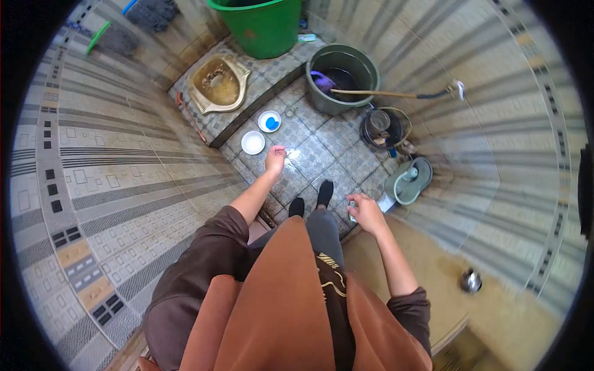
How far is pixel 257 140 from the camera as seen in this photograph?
1.255 m

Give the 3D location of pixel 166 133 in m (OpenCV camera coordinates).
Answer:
(-0.625, -0.269, 0.683)

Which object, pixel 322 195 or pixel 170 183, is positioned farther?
pixel 322 195

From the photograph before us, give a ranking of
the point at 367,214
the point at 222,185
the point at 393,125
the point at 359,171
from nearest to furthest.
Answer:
the point at 367,214, the point at 222,185, the point at 393,125, the point at 359,171

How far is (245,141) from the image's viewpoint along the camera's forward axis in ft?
4.052

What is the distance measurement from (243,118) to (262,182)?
0.990 meters

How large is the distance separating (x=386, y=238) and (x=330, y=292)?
0.195 metres

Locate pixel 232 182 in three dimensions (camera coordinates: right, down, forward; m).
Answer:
(-0.406, -0.051, 1.065)

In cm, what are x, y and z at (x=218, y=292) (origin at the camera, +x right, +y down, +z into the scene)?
(-8.6, 10.4, 16.2)

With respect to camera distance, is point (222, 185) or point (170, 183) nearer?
point (170, 183)

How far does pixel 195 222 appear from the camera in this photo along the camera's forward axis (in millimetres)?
507

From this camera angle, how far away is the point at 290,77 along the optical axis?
120.8 centimetres

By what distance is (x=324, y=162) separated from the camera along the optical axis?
4.382 feet

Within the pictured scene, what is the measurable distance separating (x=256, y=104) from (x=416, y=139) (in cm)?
114.9

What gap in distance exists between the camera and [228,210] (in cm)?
38.9

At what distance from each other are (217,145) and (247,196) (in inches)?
35.48

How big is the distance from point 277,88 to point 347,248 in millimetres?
1238

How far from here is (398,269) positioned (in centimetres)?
35.7

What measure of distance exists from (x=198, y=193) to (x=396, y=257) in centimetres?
67.3

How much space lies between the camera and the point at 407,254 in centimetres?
73.2

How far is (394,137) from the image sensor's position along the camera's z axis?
4.043ft

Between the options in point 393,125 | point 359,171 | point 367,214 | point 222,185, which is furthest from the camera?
point 359,171

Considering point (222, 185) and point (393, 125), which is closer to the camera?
point (222, 185)
